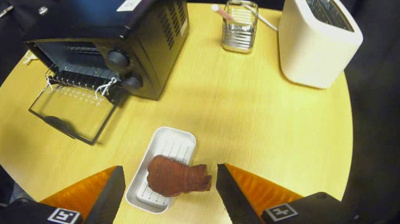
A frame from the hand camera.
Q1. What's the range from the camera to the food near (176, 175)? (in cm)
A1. 27.1

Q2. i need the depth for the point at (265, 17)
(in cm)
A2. 49.3

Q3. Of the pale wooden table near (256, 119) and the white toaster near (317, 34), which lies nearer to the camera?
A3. white toaster

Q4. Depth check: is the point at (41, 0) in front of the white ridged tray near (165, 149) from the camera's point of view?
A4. nope

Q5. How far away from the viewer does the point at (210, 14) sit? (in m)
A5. 0.518

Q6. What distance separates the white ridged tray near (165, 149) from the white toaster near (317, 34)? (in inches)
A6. 13.1

